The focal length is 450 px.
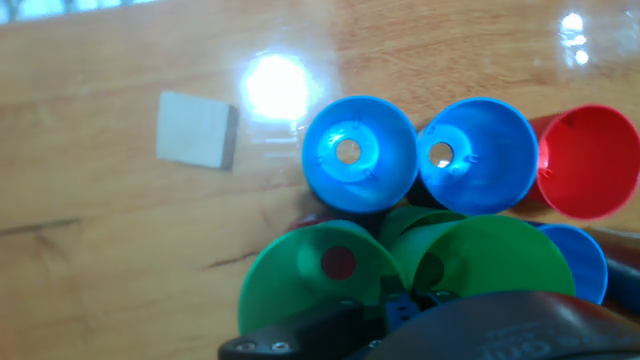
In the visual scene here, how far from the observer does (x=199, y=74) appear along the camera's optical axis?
0.370 meters

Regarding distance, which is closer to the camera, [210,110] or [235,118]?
[210,110]

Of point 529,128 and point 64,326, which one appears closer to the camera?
point 529,128

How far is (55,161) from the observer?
0.370 metres

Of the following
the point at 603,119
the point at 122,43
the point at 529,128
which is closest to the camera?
the point at 529,128

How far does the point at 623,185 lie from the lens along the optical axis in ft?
1.018

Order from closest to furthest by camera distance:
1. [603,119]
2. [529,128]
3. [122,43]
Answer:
[529,128] < [603,119] < [122,43]

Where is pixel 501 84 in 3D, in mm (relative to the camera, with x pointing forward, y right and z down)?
(385, 148, -83)

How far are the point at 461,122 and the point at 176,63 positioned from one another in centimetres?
23.5

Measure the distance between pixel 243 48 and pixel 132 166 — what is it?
133mm

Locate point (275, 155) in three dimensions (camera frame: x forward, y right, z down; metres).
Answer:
(0.380, -0.043, -0.022)

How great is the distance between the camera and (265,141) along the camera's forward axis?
378 millimetres

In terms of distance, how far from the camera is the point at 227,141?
0.338 m

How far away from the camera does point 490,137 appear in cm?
34.6

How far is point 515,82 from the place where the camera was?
0.385 m

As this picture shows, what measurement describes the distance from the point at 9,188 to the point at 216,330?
20.6 centimetres

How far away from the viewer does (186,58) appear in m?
0.368

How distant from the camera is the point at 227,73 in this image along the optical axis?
0.371 meters

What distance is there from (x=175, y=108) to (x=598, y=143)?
307 millimetres

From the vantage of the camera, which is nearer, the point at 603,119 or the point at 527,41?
the point at 603,119

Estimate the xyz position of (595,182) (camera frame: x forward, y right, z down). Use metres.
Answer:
(0.337, 0.199, 0.000)

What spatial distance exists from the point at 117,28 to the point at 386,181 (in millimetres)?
246

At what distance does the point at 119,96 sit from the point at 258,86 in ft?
0.367
